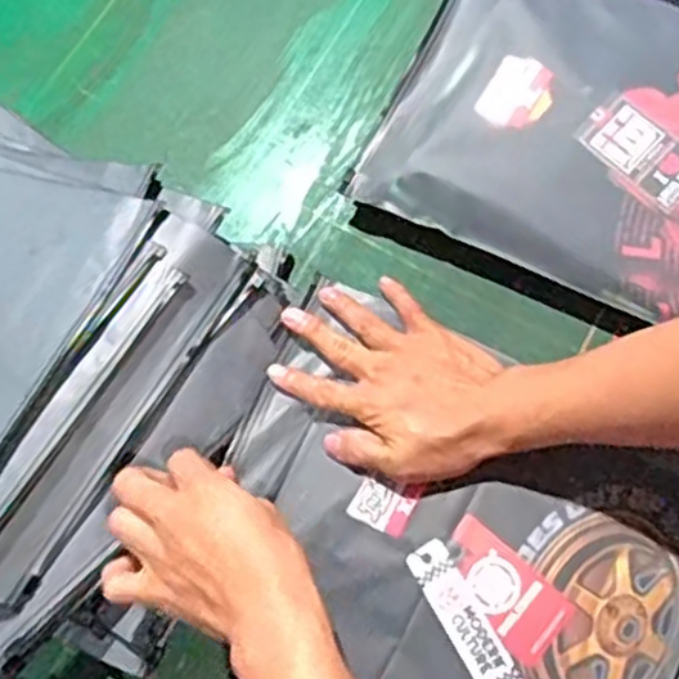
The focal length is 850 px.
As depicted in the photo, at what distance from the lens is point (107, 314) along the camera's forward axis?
57.1 cm

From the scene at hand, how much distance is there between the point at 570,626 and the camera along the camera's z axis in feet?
1.785

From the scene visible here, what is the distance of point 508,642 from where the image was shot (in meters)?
0.548

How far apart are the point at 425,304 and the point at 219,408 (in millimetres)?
167

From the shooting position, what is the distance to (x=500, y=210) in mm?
605

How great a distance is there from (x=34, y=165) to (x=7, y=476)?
0.254m

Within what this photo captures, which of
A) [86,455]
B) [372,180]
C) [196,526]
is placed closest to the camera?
[196,526]

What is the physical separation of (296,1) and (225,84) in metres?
0.097

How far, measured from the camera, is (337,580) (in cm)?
57.8

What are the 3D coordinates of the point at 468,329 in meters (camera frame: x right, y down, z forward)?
(0.098, -0.008, 0.634)

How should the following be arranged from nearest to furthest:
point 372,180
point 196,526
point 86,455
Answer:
point 196,526
point 86,455
point 372,180

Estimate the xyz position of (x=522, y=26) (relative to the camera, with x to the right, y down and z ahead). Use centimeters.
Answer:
(14.1, -24.0, 63.2)

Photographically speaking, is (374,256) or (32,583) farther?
(374,256)

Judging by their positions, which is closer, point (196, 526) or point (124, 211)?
point (196, 526)

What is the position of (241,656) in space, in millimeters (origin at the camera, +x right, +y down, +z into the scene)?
(-51, 170, 479)

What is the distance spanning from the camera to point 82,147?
0.726 meters

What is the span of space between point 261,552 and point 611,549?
23.0cm

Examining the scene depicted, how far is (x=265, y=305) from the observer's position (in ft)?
2.032

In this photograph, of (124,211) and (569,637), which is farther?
(124,211)

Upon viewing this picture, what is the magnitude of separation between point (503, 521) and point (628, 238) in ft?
0.705

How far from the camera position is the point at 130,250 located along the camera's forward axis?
586mm

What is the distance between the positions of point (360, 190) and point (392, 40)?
15.8cm

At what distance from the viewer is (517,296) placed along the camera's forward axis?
62.5 centimetres
